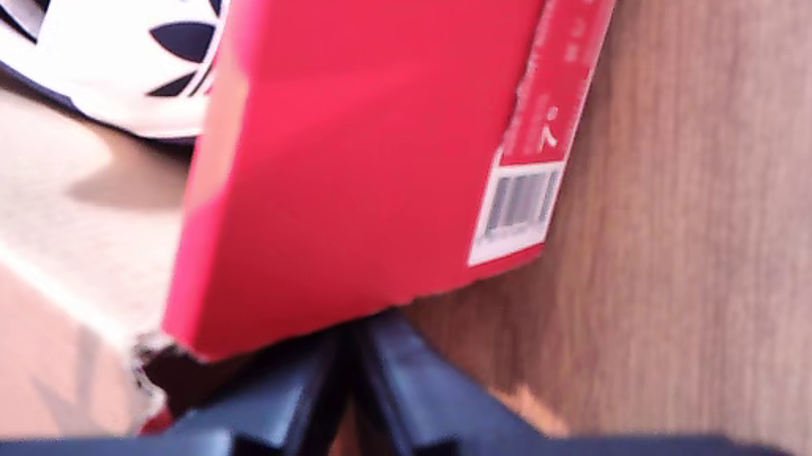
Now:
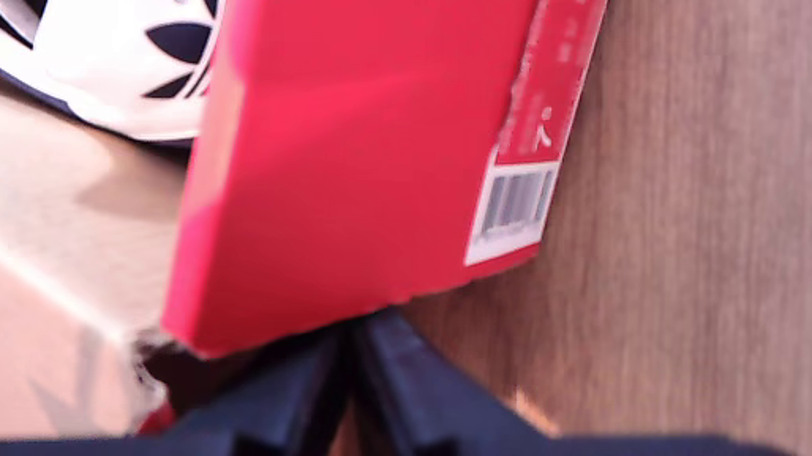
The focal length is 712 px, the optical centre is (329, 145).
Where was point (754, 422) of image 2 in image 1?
[762, 413]
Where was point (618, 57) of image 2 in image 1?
[628, 47]
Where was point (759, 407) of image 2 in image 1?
[767, 399]
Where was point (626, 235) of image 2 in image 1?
[634, 227]
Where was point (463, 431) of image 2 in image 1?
on the gripper
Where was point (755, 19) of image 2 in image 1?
[768, 9]
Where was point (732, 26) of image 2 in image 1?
[743, 15]
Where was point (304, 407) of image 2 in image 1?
on the gripper
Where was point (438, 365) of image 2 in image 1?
on the gripper
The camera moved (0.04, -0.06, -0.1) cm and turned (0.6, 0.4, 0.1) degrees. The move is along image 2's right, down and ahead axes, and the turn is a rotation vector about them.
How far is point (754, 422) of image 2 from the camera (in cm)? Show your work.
Same point in image 1: (762, 413)
Lens distortion: small
With the camera's turn undone = (762, 413) rotated by (-0.6, -0.4, -0.1) degrees = (757, 420)
Disparity in x = 757 - 754 = 3 px, too small to triangulate
Estimated depth ≈ 15.0 cm
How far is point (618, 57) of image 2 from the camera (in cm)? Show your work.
Same point in image 1: (628, 47)
Lens distortion: small
With the camera's turn undone = (628, 47) rotated by (-0.6, -0.4, -0.1) degrees = (622, 54)
Disparity in x = 622 - 618 = 4 px, too small to triangulate
Estimated depth ≈ 16.4 cm
